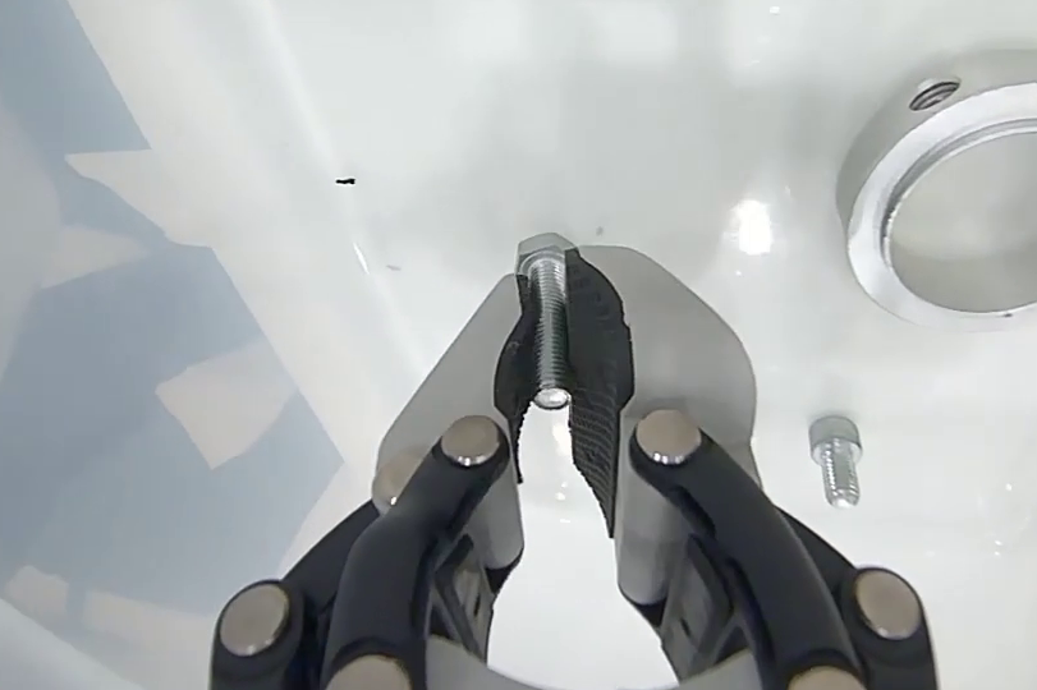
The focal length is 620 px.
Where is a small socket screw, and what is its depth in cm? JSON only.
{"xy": [836, 458], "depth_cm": 15.0}
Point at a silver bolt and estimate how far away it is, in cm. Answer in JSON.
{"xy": [545, 330], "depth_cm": 12.4}
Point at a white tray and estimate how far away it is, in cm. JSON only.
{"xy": [639, 19], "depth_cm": 10.2}
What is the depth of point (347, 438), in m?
0.206
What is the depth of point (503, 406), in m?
0.100
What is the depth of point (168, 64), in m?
0.124
